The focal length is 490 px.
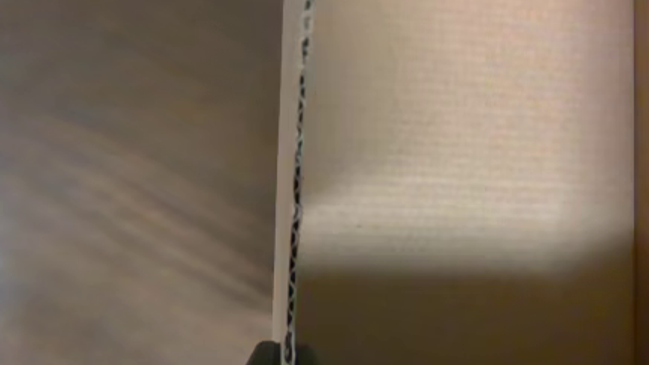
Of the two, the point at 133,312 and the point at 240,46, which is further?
the point at 240,46

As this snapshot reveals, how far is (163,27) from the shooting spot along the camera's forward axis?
0.792 feet

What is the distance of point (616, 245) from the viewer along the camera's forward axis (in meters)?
0.24

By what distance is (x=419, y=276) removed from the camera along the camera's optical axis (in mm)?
226

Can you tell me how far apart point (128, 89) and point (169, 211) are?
2.55 inches

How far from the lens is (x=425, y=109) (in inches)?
9.24

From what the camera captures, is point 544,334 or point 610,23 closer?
point 544,334

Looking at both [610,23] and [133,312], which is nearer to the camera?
[133,312]

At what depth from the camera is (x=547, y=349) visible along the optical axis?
0.23 meters

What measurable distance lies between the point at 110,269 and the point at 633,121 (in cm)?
26.1

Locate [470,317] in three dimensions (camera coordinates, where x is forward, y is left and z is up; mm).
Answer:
(228, -66, -61)

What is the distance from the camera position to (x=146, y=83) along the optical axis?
0.24 meters

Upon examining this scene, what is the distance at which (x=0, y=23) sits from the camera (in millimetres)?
237

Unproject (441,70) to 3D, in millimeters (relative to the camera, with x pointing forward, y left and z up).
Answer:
(238, -55, 54)

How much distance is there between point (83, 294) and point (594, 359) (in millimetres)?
239

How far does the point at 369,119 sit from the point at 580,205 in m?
0.11

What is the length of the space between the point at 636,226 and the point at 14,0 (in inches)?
12.90

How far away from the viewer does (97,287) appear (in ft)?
0.72

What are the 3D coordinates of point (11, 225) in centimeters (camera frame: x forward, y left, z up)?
(22.3, 15.0, -2.1)

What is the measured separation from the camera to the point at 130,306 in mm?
221

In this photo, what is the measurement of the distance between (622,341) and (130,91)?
0.26 m
